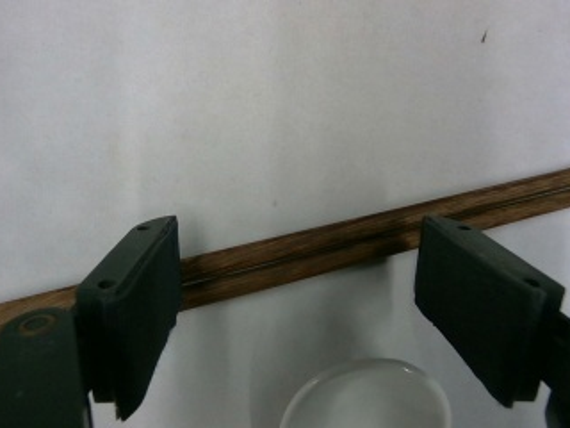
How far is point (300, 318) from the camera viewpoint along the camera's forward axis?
0.376 ft

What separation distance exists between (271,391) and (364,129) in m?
0.082

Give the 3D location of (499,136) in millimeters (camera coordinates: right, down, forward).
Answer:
(64, -23, 118)

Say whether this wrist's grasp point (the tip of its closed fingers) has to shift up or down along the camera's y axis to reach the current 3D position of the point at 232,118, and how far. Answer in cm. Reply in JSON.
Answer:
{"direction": "up", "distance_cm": 3.5}

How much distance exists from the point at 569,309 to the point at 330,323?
0.075m

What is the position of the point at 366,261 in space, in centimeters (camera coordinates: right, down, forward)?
(2.4, 1.4, 11.5)

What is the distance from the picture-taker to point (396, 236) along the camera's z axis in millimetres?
116

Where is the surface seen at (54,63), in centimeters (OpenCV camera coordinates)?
(-6.4, -4.2, 10.5)

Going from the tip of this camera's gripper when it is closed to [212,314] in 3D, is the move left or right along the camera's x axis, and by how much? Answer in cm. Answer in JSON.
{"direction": "left", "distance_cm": 2.6}

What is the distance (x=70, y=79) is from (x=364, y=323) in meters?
0.110

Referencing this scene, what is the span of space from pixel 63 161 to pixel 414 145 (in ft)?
0.332

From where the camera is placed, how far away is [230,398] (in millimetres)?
113

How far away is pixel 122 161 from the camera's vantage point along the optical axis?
10.8 cm

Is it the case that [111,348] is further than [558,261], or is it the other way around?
[558,261]

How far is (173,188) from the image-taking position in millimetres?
109

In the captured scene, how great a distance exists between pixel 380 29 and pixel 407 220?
56 mm

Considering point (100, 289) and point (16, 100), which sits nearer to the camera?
point (100, 289)

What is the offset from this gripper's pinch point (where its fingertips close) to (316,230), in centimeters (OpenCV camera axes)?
(0.4, -0.3, 0.0)

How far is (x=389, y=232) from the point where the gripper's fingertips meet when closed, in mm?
26

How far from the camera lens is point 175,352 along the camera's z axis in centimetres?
11.1

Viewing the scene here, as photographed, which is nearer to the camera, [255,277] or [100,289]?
[100,289]

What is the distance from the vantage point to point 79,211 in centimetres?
10.7

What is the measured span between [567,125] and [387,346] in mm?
86

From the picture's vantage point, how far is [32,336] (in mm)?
56

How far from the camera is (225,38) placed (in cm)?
10.9
